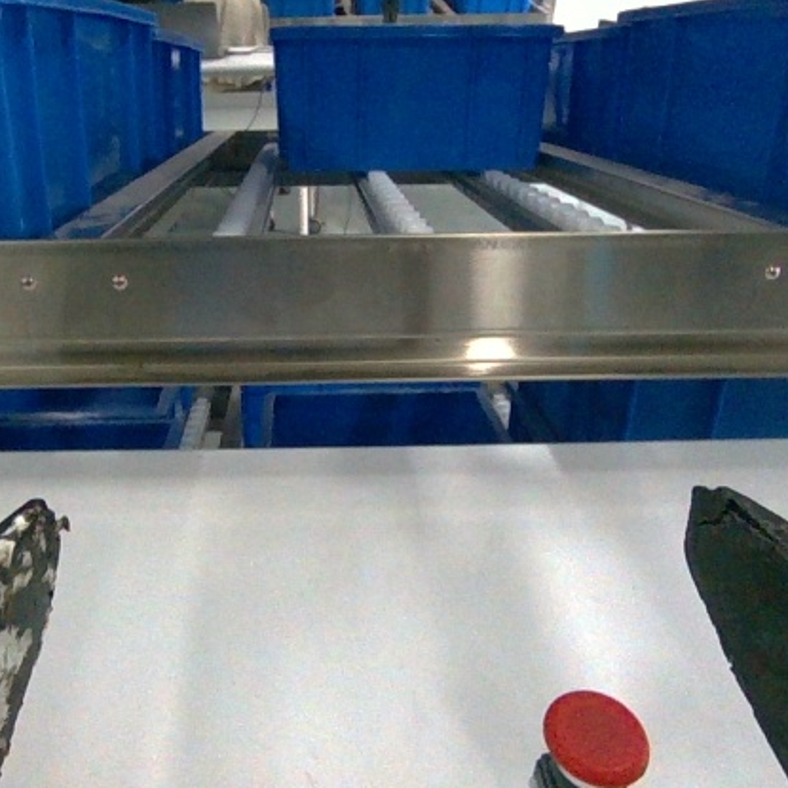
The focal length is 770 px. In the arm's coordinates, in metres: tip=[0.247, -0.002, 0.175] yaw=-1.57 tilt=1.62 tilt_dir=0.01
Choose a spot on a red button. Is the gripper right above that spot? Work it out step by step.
Red button: at (591, 737)
Where the gripper would land: below the image
Gap right in the image ≈ 0.095 m
Gap up in the image ≈ 0.099 m
Image right, in the arm's axes = (cos(yaw), sin(yaw)) = (cos(-1.57), sin(-1.57)) = (0.001, -1.000)
Image up, in the arm's axes = (-sin(yaw), cos(yaw)) = (1.000, 0.001)
Move = gap right · image right + gap up · image up = 0.095 · (0.001, -1.000) + 0.099 · (1.000, 0.001) = (0.099, -0.095) m
Goal = tip + move = (0.247, -0.002) + (0.099, -0.095) = (0.346, -0.097) m
Distance to move = √(0.099² + (-0.095)²) = 0.137 m
Lined up (within 0.02 m)? 0.137 ≥ 0.02, so no
